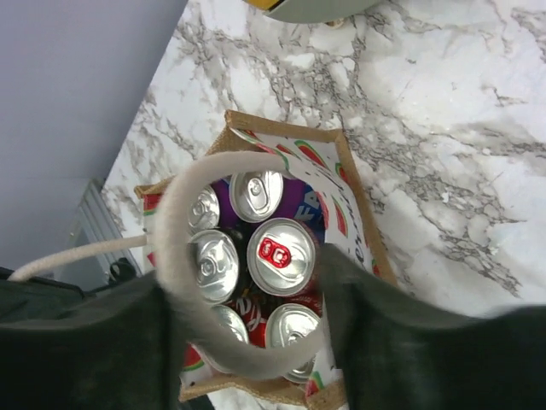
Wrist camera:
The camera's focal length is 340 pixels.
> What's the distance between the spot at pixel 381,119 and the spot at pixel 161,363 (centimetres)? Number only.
29.2
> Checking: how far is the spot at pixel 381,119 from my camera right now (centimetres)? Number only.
32.0
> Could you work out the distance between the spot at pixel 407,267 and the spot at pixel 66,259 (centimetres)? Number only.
29.0
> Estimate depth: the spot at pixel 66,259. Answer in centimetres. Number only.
26.7
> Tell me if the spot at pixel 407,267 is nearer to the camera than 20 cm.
No.
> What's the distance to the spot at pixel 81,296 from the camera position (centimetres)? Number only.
26.5
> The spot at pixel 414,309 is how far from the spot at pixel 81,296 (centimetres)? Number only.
27.0
